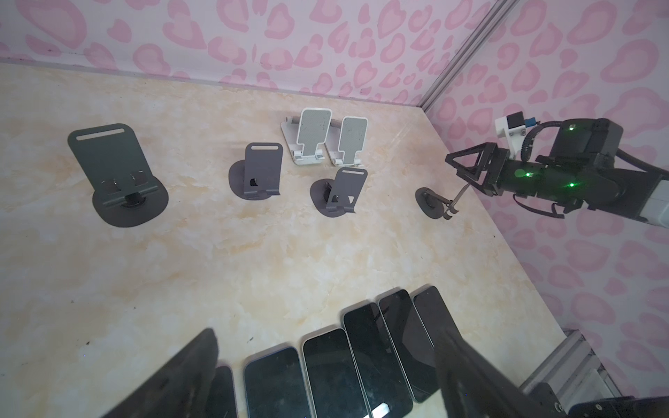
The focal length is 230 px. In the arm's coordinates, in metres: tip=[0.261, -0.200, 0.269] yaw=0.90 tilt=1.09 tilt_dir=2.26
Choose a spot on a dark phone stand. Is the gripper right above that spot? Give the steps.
Dark phone stand: pixel (98, 150)
Going straight down, the gripper lands at: (246, 366)
Gap right in the picture ~ -0.200 m
Gap up in the picture ~ 0.188 m
Picture right, in the arm's axes = (cos(yaw), sin(yaw)) = (cos(0.90), sin(0.90)) = (0.622, 0.783)
Picture up, in the arm's axes = (-sin(yaw), cos(yaw)) = (-0.783, 0.622)
Move = gap right * picture right + gap up * picture up = -0.200 * (0.622, 0.783) + 0.188 * (-0.783, 0.622) = (-0.272, -0.040) m
Target = tip + move = (0.261, -0.200) + (-0.272, -0.040) = (-0.011, -0.240) m
Length of the move = sqrt((-0.272)**2 + (-0.040)**2) = 0.275 m
Lined up (within 0.02 m)? 0.275 >= 0.02, so no
